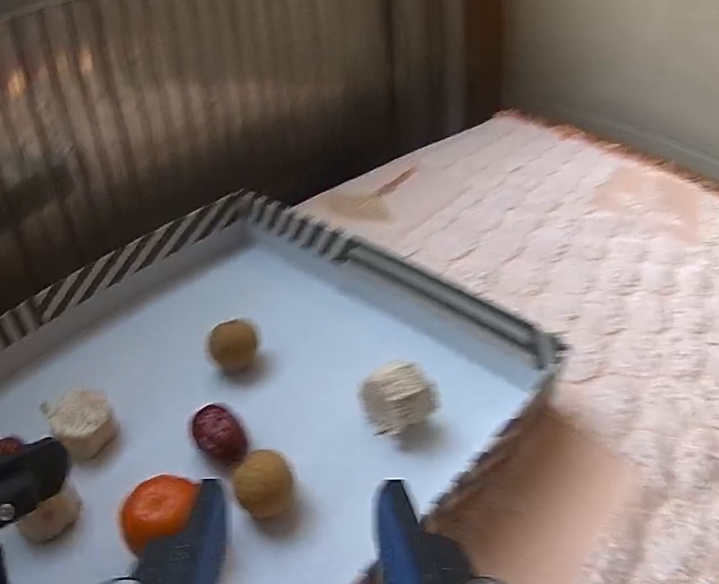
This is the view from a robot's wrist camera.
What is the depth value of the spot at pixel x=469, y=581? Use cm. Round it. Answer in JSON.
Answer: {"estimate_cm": 7}
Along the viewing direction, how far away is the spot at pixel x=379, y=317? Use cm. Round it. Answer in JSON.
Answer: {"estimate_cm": 27}
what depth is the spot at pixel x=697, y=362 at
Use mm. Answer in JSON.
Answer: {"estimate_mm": 239}
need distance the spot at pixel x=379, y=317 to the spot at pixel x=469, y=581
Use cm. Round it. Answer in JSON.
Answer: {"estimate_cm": 19}
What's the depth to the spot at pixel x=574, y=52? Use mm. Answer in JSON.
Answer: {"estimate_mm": 657}
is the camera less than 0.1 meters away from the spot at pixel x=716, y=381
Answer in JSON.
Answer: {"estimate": false}
